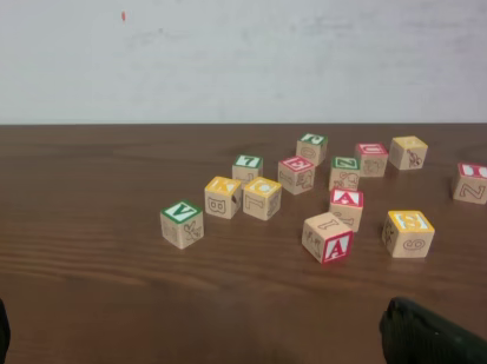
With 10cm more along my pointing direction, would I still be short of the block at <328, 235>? yes
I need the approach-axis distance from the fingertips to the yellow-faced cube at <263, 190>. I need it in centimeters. 27.4cm
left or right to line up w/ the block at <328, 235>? right
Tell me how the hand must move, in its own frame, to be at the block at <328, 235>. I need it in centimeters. right 11.6cm, down 10.8cm, forward 20.1cm
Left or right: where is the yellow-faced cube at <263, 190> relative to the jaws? right
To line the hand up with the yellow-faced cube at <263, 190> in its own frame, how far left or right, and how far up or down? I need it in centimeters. right 7.3cm, down 10.3cm
